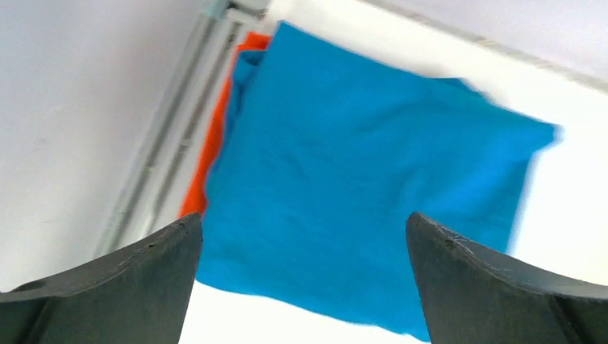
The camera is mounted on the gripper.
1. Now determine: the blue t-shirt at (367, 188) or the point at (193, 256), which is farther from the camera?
the blue t-shirt at (367, 188)
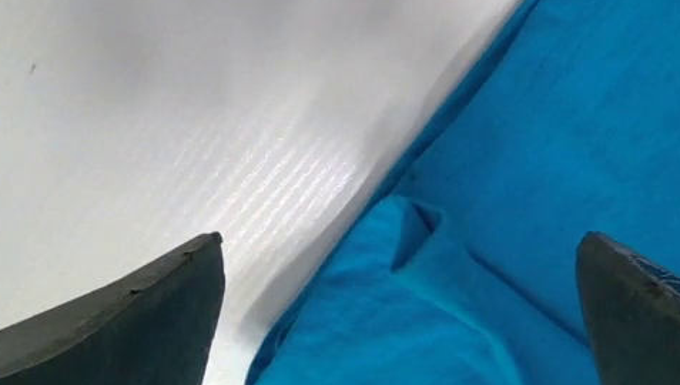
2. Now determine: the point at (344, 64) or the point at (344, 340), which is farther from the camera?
the point at (344, 340)
